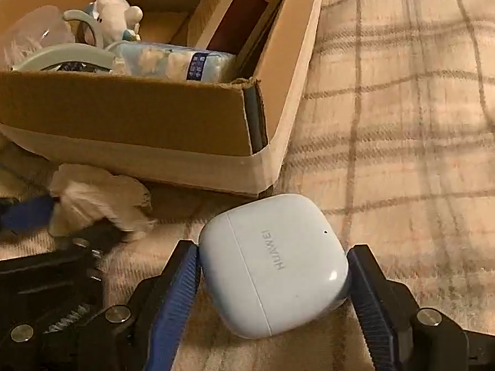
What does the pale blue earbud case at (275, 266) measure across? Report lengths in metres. 0.046
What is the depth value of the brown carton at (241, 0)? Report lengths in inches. 6.4
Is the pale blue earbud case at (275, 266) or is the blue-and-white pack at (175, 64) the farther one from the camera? blue-and-white pack
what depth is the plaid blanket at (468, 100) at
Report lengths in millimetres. 196
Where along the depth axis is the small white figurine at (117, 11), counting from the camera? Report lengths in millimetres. 239
